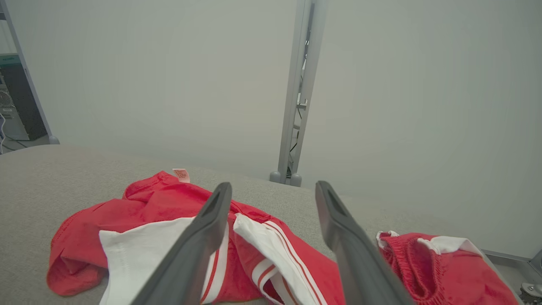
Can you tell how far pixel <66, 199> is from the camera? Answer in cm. 32 centimeters
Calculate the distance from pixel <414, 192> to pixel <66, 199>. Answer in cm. 87 centimeters
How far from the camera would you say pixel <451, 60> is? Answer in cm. 50 centimeters
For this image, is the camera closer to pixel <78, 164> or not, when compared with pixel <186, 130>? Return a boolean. True
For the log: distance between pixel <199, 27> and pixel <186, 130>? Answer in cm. 31 centimeters
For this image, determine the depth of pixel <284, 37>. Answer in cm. 55 centimeters
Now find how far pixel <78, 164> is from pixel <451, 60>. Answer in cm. 90 centimeters
